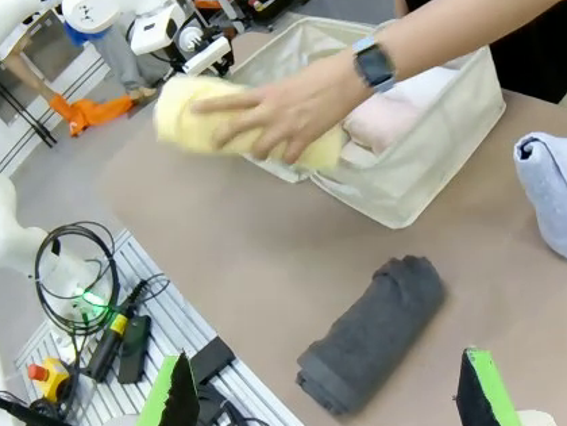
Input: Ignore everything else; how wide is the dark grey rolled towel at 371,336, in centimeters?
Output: 8.5 centimeters, roughly.
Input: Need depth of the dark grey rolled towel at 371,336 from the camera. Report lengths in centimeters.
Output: Approximately 53.6 centimeters.
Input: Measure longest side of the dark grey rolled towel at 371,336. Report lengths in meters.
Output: It's 0.209 meters long.
